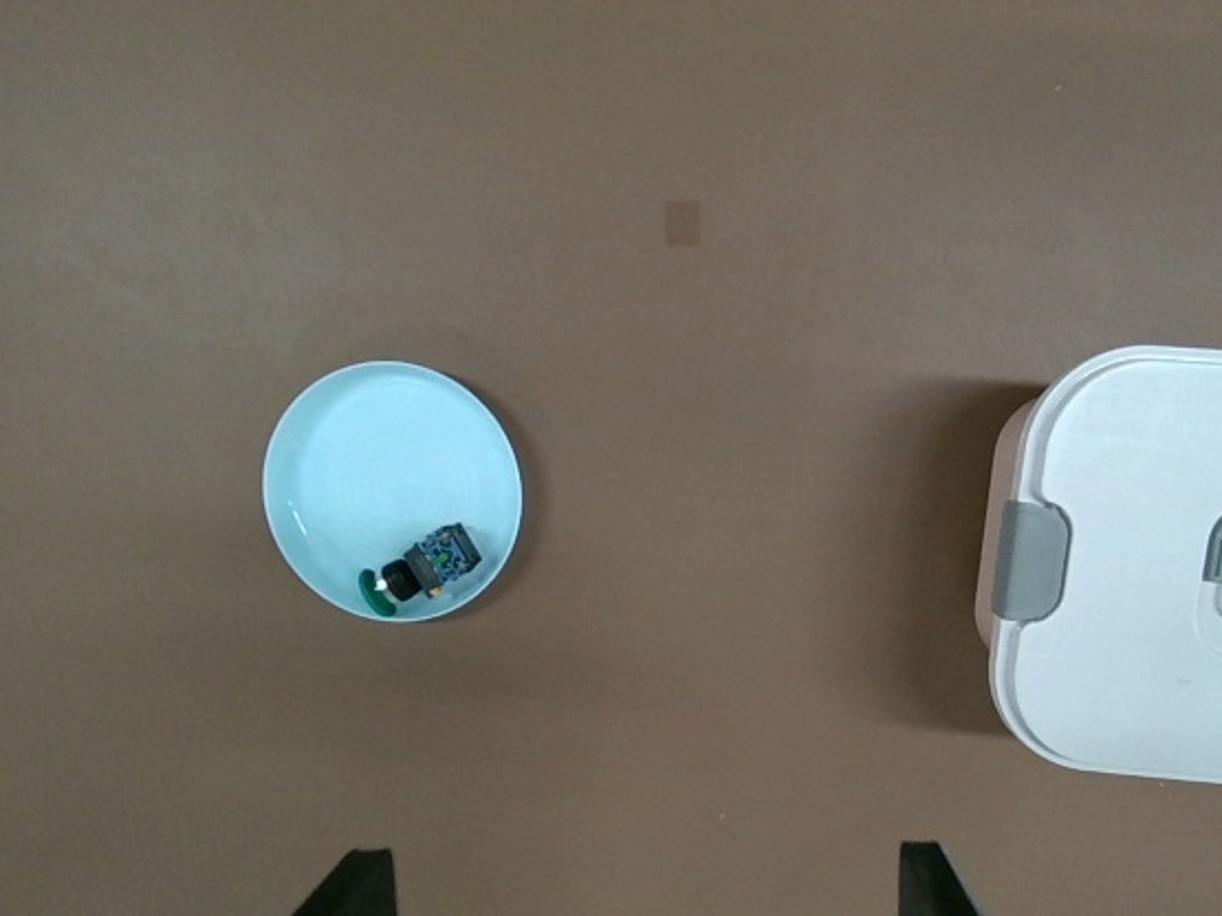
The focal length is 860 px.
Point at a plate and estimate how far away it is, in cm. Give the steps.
Pixel: (384, 452)
Opposite edges: (263, 492), (520, 492)
Span in pixels = 520 - 263 = 257 px
Physical span ≈ 18.4 cm
Depth = focal length × physical span / span in pixels = 860 × 18.4 / 257 = 61.6 cm
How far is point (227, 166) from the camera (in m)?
0.584
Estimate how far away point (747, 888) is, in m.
0.661
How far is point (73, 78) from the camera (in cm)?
57.8
